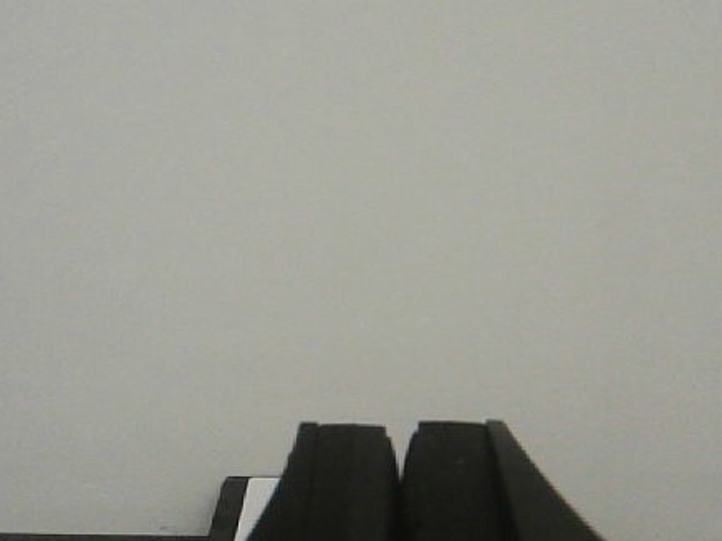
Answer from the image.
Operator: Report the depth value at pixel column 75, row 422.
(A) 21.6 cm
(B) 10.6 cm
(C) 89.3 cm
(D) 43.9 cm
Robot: (C)
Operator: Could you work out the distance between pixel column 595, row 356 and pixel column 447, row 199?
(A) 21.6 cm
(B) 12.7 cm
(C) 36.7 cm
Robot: (A)
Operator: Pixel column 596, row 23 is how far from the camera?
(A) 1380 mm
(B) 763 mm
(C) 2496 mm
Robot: (B)
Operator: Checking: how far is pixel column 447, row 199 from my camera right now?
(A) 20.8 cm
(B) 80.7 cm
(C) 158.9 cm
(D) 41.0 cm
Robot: (B)
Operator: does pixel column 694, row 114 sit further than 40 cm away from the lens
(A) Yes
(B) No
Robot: (A)
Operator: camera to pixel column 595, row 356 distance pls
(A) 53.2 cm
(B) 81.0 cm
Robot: (B)
